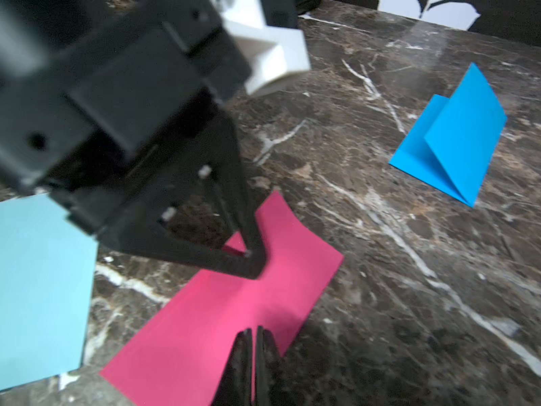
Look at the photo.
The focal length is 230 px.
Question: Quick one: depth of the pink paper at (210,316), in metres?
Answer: 0.114 metres

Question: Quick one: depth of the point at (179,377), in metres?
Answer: 0.100 metres

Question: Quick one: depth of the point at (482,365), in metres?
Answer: 0.118 metres

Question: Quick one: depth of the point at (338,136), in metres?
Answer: 0.208 metres

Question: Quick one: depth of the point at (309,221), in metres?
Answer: 0.158 metres

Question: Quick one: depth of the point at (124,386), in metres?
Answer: 0.096 metres

